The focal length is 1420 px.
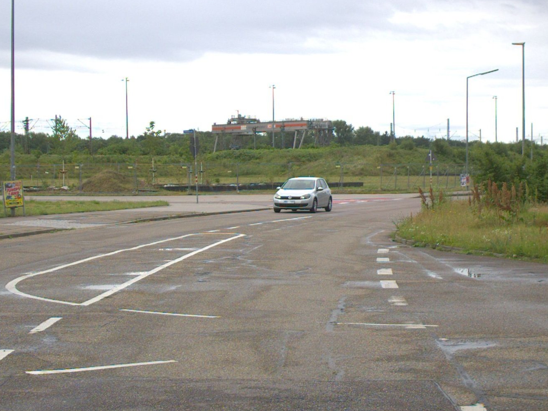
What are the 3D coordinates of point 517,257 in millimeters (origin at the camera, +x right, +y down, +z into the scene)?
(4794, 1019, 28035)

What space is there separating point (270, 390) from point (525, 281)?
493 inches

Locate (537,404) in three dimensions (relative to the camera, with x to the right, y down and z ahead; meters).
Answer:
(1.87, 1.40, 10.12)

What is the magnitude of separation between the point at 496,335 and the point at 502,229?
69.8 ft

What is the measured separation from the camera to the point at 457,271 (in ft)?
80.8

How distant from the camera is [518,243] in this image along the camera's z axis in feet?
96.4

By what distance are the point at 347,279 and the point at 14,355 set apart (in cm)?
1047

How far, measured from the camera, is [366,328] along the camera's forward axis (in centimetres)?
1522

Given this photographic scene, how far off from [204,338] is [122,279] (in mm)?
7848

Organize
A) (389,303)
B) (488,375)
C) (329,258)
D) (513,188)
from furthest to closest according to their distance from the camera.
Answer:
(513,188)
(329,258)
(389,303)
(488,375)

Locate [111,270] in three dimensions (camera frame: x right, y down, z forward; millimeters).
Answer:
(-2709, 1082, 23647)

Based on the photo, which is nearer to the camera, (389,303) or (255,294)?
(389,303)

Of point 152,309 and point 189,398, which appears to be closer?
point 189,398

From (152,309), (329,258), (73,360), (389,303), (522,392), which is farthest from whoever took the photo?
(329,258)

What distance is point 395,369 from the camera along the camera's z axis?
11771mm

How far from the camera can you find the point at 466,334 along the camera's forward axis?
47.8 ft

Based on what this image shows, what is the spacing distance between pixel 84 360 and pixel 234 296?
23.2ft

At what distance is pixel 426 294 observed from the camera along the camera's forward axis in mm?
19634

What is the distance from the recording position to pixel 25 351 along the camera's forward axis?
12.9m

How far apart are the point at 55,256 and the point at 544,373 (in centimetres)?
1630

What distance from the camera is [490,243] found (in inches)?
1193

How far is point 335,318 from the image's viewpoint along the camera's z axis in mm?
16363

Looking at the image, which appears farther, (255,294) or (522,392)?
(255,294)
